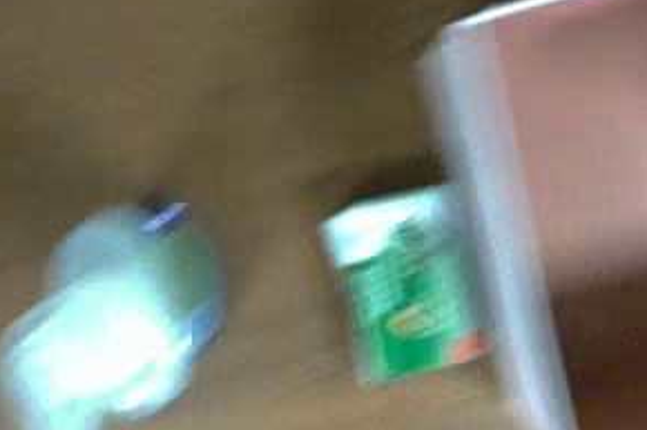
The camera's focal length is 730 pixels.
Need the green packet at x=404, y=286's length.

About 9.1 centimetres.

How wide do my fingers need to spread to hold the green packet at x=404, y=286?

About 5.8 centimetres.

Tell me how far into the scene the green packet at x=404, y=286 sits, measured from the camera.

About 35.7 centimetres.

